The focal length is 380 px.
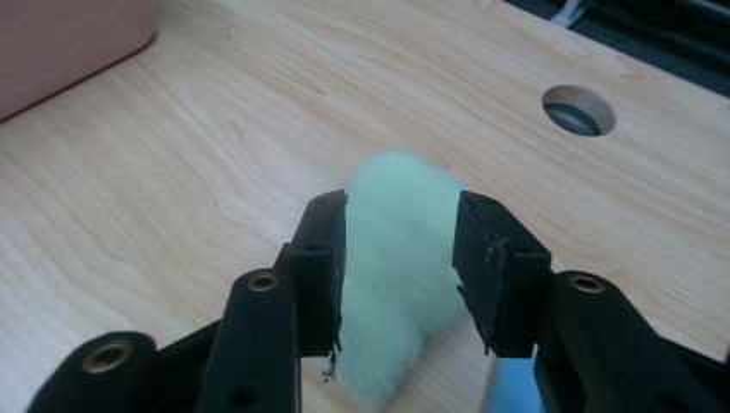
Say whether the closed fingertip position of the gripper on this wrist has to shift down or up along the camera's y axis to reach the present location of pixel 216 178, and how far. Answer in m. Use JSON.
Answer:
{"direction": "up", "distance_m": 0.022}

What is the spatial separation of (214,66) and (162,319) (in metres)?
0.175

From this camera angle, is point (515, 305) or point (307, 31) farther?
point (307, 31)

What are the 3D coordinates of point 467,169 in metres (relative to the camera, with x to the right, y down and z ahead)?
(0.061, -0.022, 0.223)

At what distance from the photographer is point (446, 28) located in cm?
29.9

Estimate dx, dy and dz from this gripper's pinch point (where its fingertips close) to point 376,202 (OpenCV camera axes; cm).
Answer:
(-0.3, -0.8, 7.3)

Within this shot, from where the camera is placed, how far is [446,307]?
16.4 centimetres

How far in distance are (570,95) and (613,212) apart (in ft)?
0.321

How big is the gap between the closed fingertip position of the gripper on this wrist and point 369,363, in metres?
0.064

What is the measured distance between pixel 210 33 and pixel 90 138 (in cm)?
11.6

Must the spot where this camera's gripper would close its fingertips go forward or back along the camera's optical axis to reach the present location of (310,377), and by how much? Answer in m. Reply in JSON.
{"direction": "forward", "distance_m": 0.047}

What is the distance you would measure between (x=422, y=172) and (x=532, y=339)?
4.92 inches

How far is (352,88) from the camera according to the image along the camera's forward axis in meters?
0.255

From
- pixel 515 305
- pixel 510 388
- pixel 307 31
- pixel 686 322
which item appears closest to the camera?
pixel 515 305

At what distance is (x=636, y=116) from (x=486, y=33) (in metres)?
0.125

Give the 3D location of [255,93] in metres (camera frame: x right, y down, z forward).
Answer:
(-0.072, -0.074, 0.247)

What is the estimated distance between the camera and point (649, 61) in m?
1.275

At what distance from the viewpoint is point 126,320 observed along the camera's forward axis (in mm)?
168

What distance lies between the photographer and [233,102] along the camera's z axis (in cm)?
24.3

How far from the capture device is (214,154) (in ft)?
0.720

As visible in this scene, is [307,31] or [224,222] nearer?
[224,222]

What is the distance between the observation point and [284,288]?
0.220 ft

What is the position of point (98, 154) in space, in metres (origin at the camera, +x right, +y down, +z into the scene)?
(-0.154, -0.030, 0.216)

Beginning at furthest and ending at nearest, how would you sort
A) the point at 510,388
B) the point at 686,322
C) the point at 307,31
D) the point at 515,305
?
the point at 307,31
the point at 686,322
the point at 510,388
the point at 515,305

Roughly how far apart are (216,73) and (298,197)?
0.119 metres

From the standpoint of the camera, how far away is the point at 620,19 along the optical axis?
139.7 cm
